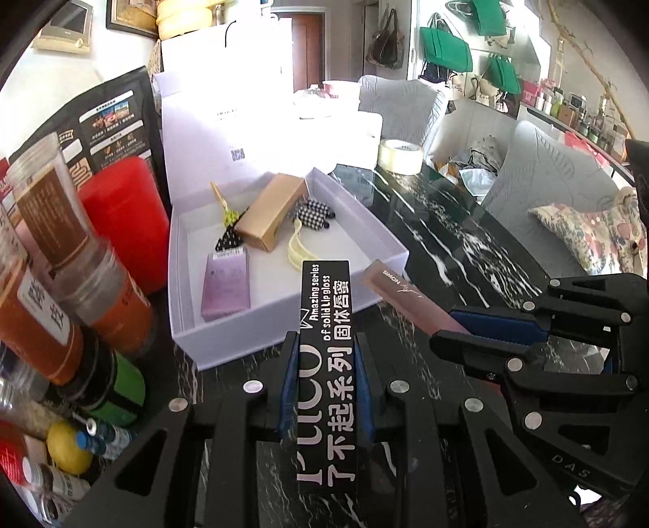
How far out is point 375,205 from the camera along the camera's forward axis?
0.386 m

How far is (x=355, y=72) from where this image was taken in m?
2.327

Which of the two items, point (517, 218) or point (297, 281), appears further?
point (517, 218)

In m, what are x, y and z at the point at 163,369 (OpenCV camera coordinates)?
(-0.159, 0.094, 0.197)

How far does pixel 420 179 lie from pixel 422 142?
0.615 feet

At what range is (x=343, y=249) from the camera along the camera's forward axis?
30.8 cm

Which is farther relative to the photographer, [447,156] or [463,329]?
[447,156]

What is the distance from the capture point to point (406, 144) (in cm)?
48.9

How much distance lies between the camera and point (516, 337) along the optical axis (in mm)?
94

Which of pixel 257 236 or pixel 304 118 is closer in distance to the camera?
pixel 257 236

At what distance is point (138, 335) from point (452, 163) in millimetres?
2191

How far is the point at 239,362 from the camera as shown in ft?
0.688

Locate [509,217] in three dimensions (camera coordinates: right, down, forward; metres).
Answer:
(0.451, -0.139, 0.467)

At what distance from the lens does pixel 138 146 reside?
0.239 m

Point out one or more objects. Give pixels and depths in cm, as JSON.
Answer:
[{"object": "cream hair clip", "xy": [296, 252], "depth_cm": 27.8}, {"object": "black lip gloss box", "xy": [327, 358], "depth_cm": 10.6}, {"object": "open white box", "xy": [227, 337], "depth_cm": 18.9}, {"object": "gold carton", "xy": [270, 215], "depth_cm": 28.2}, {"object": "tape roll", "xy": [400, 156], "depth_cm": 45.3}, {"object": "purple carton", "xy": [227, 284], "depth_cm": 24.8}]

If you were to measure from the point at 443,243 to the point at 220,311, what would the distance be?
0.983ft

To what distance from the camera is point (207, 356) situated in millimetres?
194

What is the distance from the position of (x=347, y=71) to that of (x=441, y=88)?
5.521 feet
